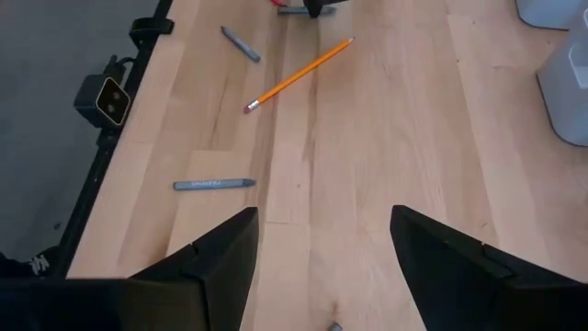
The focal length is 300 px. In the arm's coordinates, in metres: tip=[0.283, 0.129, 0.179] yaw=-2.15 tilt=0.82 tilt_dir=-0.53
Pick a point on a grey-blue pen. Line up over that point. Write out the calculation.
Grey-blue pen: at (215, 184)
Going straight down, the gripper lands at: (315, 277)
Error right in the picture ≈ -0.105 m
Error up in the picture ≈ 0.094 m
Picture right, in the arm's axes = (cos(yaw), sin(yaw)) = (cos(-2.15), sin(-2.15)) = (-0.547, -0.837)
Picture up, in the arm's axes = (-sin(yaw), cos(yaw)) = (0.837, -0.547)
Move = error right × picture right + error up × picture up = -0.105 × (-0.547, -0.837) + 0.094 × (0.837, -0.547) = (0.136, 0.036) m
Goal = tip + move = (0.283, 0.129) + (0.136, 0.036) = (0.419, 0.165) m
Length of the move = √(0.136² + 0.036²) = 0.141 m
Already lined up (within 0.02 m)? 0.141 ≥ 0.02, so no
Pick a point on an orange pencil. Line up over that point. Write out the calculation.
Orange pencil: at (337, 49)
Going straight down, the gripper lands at: (315, 277)
Error right in the picture ≈ 0.037 m
Error up in the picture ≈ 0.293 m
Picture right, in the arm's axes = (cos(yaw), sin(yaw)) = (cos(-2.15), sin(-2.15)) = (-0.547, -0.837)
Picture up, in the arm's axes = (-sin(yaw), cos(yaw)) = (0.837, -0.547)
Move = error right × picture right + error up × picture up = 0.037 × (-0.547, -0.837) + 0.293 × (0.837, -0.547) = (0.225, -0.191) m
Goal = tip + move = (0.283, 0.129) + (0.225, -0.191) = (0.508, -0.062) m
Length of the move = √(0.225² + (-0.191)²) = 0.295 m
Already lined up (within 0.02 m)? 0.295 ≥ 0.02, so no
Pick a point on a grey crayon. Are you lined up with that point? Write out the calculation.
Grey crayon: at (227, 32)
Going straight down, the gripper lands at: (315, 277)
Error right in the picture ≈ -0.117 m
Error up in the picture ≈ 0.324 m
Picture right, in the arm's axes = (cos(yaw), sin(yaw)) = (cos(-2.15), sin(-2.15)) = (-0.547, -0.837)
Picture up, in the arm's axes = (-sin(yaw), cos(yaw)) = (0.837, -0.547)
Move = error right × picture right + error up × picture up = -0.117 × (-0.547, -0.837) + 0.324 × (0.837, -0.547) = (0.335, -0.079) m
Goal = tip + move = (0.283, 0.129) + (0.335, -0.079) = (0.618, 0.050) m
Length of the move = √(0.335² + (-0.079)²) = 0.344 m
Lined up (within 0.02 m)? 0.344 ≥ 0.02, so no
